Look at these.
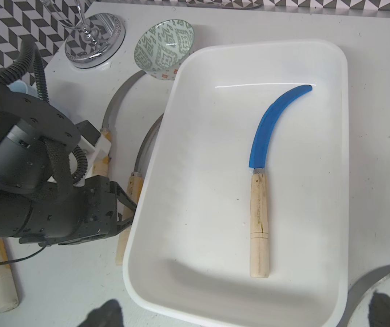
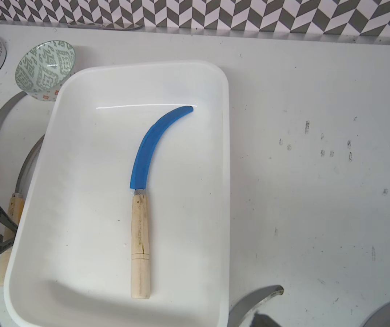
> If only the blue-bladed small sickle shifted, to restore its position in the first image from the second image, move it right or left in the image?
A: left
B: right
B
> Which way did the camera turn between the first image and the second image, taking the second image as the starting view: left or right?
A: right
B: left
B
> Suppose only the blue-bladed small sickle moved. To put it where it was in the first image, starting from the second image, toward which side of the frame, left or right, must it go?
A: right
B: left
A
